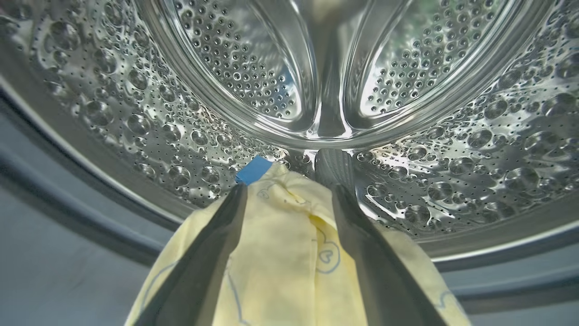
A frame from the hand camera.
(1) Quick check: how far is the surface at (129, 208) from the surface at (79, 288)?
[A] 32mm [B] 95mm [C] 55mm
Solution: [C] 55mm
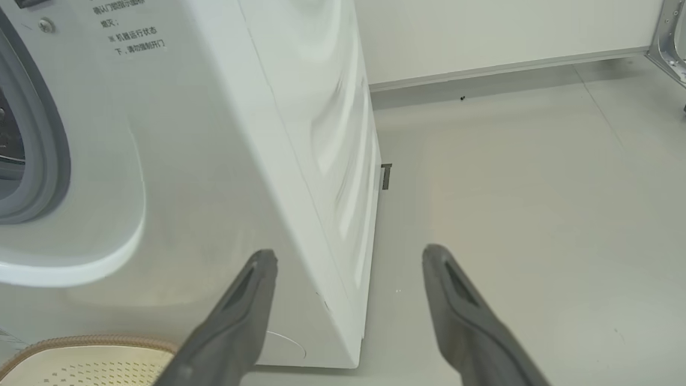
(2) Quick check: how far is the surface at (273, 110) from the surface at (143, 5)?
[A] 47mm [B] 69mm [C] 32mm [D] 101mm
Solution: [D] 101mm
